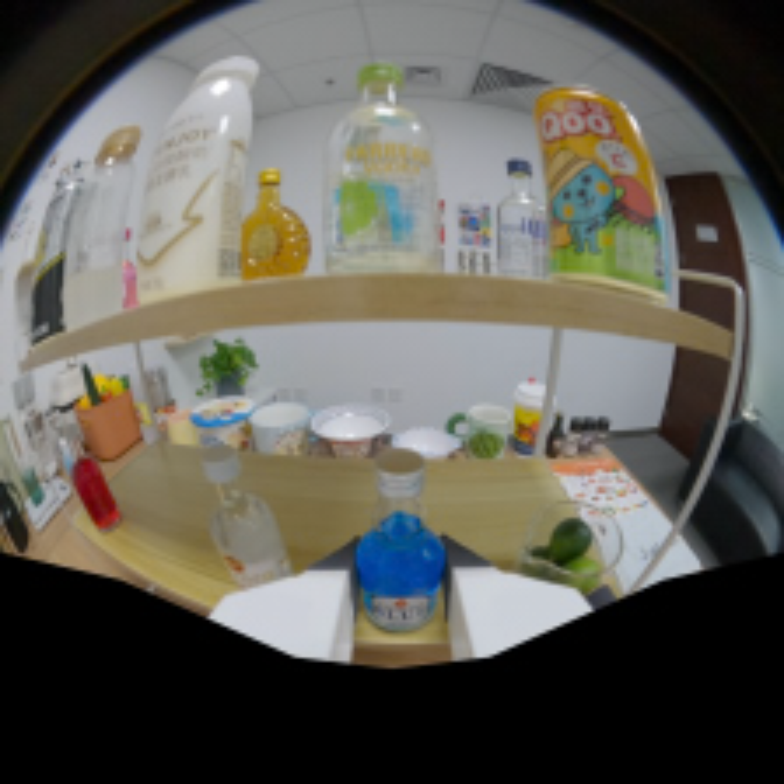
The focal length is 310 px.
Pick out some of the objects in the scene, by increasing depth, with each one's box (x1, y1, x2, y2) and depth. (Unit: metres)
- clear glass bottle: [326, 63, 441, 273], 0.070 m
- clear glass bottle: [357, 448, 444, 634], 0.094 m
- glass bowl: [514, 500, 623, 595], 0.121 m
- clear glass bottle: [203, 444, 290, 588], 0.125 m
- green avocado: [550, 518, 592, 567], 0.131 m
- clear glass bottle: [497, 158, 539, 276], 0.160 m
- small amber bottle: [242, 168, 312, 280], 0.179 m
- green white mug: [444, 402, 511, 458], 0.543 m
- white bowl: [312, 402, 392, 458], 0.551 m
- white bowl: [392, 427, 462, 458], 0.573 m
- green potted plant: [196, 340, 259, 396], 1.255 m

